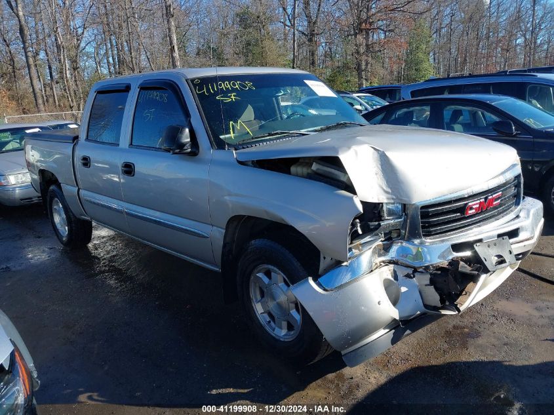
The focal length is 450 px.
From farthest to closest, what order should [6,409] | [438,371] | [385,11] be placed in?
[385,11]
[438,371]
[6,409]

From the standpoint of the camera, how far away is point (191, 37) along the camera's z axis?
109ft

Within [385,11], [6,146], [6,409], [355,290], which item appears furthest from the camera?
[385,11]

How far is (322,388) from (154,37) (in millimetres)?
30212

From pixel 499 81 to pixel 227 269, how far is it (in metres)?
8.01

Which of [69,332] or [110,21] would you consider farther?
[110,21]

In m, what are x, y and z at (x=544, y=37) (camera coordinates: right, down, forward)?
(30.54, -19.46, 51.16)

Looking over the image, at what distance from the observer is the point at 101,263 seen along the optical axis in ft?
18.2

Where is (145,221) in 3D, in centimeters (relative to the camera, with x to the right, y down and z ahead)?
(-124, 13, 423)

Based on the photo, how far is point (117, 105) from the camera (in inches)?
184

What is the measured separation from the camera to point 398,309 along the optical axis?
256cm

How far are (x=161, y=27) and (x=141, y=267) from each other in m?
26.8

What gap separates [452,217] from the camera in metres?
2.78

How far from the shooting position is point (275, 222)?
3135mm

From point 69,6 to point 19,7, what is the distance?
5641 millimetres

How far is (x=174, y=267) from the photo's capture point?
17.1 ft

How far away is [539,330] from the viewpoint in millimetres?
3439

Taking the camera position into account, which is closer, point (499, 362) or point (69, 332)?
point (499, 362)

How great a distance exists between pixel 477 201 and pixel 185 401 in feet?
7.52

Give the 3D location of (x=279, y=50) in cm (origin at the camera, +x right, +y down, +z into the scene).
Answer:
(17, -1033, 2942)

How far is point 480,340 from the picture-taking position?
335cm

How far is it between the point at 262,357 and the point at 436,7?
53.2 metres

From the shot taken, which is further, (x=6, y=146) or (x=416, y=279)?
(x=6, y=146)
